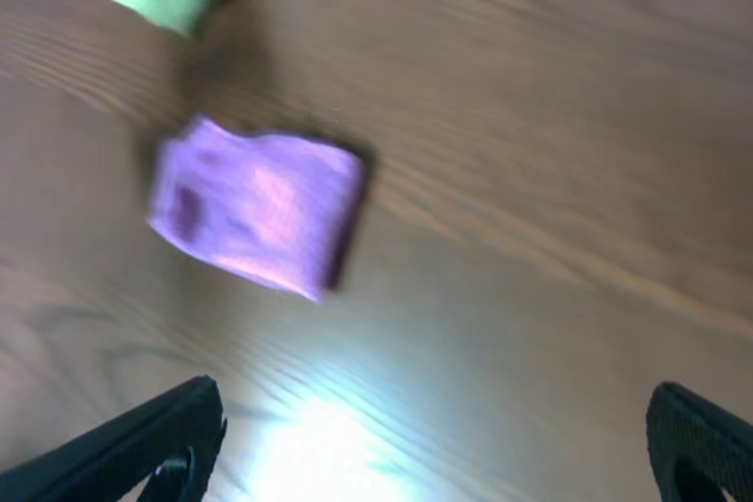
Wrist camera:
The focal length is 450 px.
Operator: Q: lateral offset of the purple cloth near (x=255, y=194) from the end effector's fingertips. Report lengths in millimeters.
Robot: 140 mm to the left
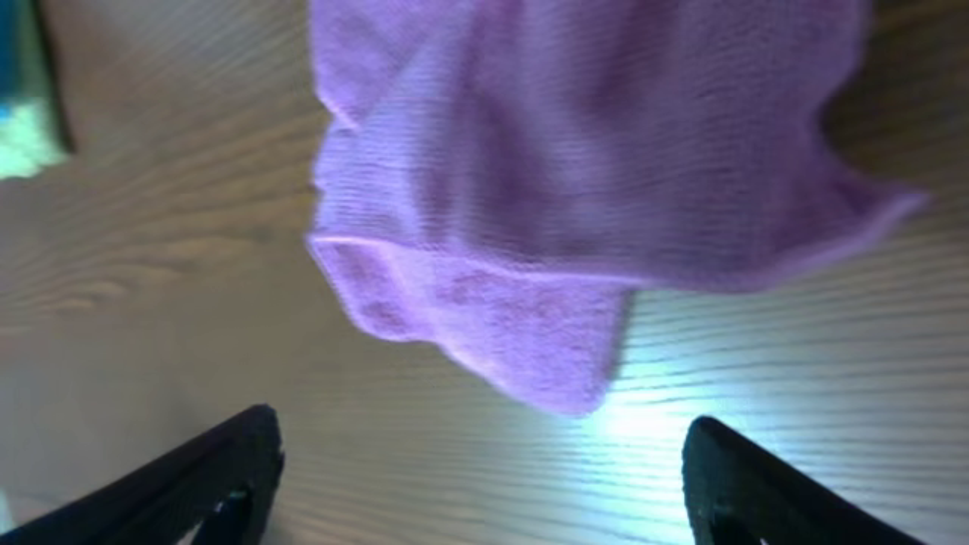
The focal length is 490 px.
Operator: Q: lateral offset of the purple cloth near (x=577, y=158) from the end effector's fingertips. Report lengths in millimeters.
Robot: 26 mm to the right
